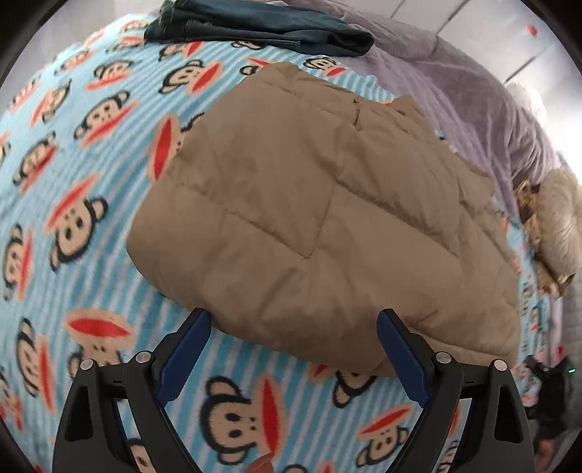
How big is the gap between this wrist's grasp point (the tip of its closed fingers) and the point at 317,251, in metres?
0.037

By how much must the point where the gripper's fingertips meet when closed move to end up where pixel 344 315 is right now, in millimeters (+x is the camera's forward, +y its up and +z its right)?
(-6, -4, 30)

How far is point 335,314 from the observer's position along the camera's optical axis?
0.407 feet

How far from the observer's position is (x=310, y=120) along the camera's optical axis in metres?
0.154

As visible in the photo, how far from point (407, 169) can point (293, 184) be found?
0.292 ft

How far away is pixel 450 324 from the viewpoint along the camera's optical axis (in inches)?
5.12

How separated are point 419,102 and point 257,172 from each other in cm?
49.7

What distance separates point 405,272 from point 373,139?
10.2 cm

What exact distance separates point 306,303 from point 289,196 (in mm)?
67

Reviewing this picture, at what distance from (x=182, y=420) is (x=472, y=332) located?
239 millimetres

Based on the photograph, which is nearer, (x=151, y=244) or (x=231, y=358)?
(x=151, y=244)

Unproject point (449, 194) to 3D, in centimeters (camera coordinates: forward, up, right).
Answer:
(15.6, 4.7, 13.6)

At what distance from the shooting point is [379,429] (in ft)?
0.532

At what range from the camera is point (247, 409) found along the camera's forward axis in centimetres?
13.6

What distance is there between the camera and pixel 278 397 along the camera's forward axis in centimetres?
14.7

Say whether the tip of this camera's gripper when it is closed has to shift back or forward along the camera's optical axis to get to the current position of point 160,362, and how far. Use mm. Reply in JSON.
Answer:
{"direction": "back", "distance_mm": 68}

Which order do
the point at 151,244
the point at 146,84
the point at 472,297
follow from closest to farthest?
1. the point at 151,244
2. the point at 472,297
3. the point at 146,84

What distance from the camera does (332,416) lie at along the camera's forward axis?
0.154 meters

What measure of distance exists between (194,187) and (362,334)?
0.137 meters

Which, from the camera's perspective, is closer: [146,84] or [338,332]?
[338,332]

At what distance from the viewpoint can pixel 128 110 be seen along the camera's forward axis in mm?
158

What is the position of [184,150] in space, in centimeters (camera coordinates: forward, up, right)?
(13.0, 6.7, -7.4)

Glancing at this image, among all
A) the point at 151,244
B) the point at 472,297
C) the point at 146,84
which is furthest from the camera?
the point at 146,84

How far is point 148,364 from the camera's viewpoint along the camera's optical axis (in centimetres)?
6.0

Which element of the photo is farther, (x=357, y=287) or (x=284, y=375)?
(x=284, y=375)

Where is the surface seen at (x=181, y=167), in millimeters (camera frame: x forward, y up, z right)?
(127, 53, -72)

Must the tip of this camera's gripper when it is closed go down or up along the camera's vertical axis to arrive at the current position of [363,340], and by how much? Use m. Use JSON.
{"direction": "down", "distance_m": 0.023}
